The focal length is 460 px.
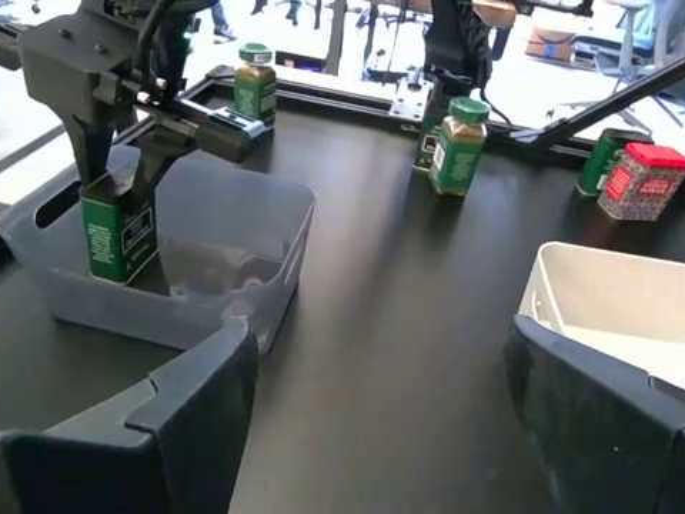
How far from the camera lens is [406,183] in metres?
0.58

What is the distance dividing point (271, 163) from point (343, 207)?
0.12m

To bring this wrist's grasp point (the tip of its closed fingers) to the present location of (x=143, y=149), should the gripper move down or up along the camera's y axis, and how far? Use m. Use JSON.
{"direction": "up", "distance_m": 0.094}

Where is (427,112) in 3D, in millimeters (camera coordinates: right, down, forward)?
(110, -188, 603)

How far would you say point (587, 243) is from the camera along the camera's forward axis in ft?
1.72

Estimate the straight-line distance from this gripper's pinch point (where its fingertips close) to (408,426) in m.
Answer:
0.23

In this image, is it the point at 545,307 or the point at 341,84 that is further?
the point at 341,84

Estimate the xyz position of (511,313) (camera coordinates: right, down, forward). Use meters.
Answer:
(0.152, 0.051, 0.417)

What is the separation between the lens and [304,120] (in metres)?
0.69

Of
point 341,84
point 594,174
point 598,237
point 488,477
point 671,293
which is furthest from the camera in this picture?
point 341,84

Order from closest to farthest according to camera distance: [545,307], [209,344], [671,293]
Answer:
[209,344]
[545,307]
[671,293]

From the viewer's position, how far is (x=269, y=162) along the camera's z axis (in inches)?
22.78

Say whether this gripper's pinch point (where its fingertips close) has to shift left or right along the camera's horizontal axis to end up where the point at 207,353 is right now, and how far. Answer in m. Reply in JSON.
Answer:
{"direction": "left", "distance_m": 0.033}

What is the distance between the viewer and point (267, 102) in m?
0.61

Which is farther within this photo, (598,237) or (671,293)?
(598,237)

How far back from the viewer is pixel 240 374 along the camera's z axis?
0.09 m

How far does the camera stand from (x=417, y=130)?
70.3cm

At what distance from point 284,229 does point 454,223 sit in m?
0.21

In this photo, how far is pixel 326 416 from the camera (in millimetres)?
313

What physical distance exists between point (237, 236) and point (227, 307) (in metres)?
0.14

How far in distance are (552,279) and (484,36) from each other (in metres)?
0.37

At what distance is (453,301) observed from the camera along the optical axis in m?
0.42

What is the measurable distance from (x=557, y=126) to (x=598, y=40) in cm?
390.2

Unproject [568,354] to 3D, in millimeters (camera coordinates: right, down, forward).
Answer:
(40, 17, 82)

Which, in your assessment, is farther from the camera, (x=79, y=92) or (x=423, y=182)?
(x=423, y=182)

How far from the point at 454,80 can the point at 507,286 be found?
31.4 centimetres

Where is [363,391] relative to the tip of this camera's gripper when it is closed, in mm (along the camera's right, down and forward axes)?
(6, 77, 223)
